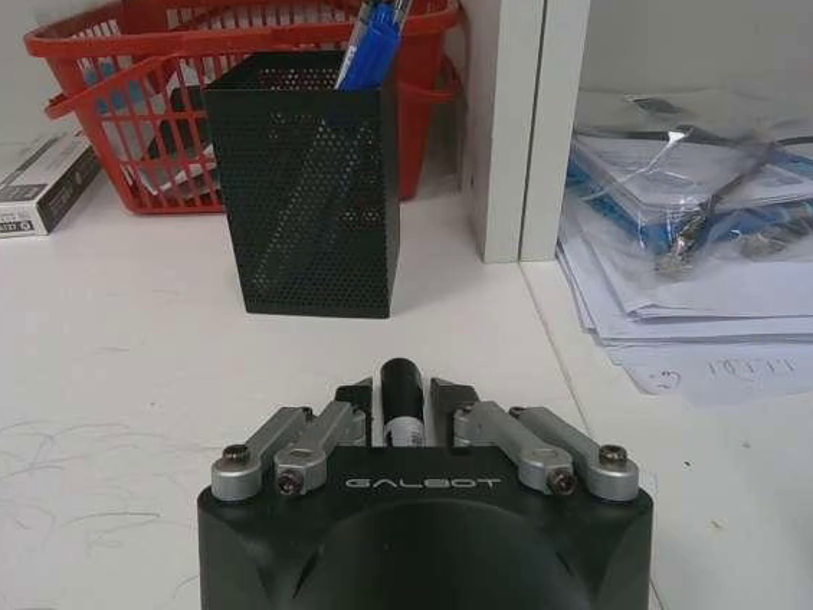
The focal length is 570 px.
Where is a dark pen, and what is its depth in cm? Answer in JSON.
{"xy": [400, 402], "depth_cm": 20.8}
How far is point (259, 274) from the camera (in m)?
0.265
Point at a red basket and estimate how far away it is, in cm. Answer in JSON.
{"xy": [111, 56], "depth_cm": 29.6}
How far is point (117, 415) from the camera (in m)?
0.228
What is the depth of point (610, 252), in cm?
28.0
